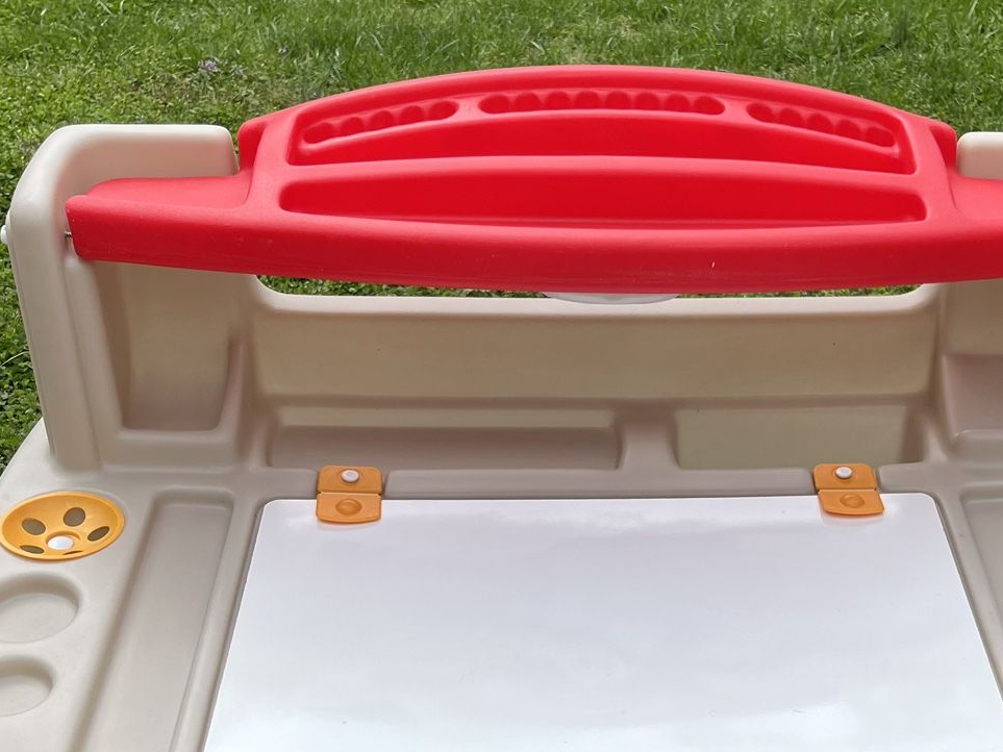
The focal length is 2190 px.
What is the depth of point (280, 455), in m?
1.606
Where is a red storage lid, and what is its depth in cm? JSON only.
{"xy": [596, 196], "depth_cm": 148.2}
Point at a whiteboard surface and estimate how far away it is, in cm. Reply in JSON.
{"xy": [599, 638], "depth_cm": 142.8}
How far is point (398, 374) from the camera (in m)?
1.651
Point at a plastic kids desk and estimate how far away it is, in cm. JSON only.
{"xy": [581, 618], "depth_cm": 144.4}
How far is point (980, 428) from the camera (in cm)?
158.5
